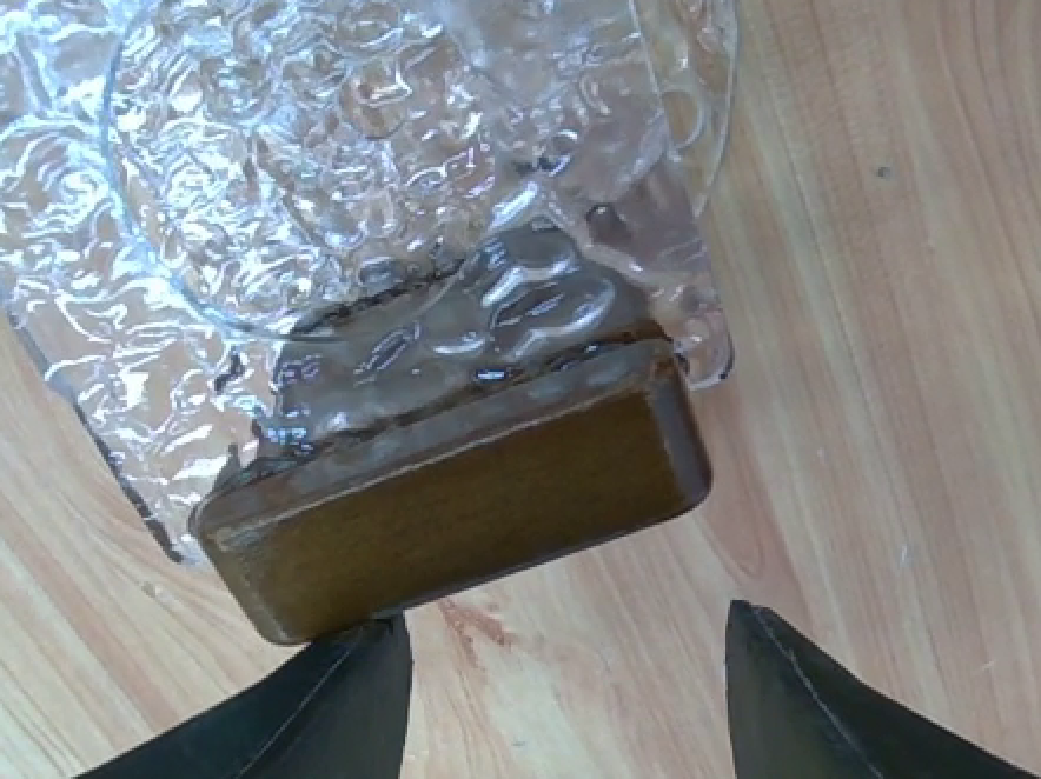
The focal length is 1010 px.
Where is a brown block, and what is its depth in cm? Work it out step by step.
Pixel: (561, 462)
Opposite edges: (228, 582), (690, 414)
Apparent size = √((690 − 228)² + (582 − 414)²) = 492 px
Physical size ≈ 5.6 cm
Depth = focal length × physical size ÷ apparent size = 1010 × 5.6 ÷ 492 = 11.5 cm
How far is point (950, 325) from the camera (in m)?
0.20
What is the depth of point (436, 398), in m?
0.12
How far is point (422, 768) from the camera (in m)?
0.24
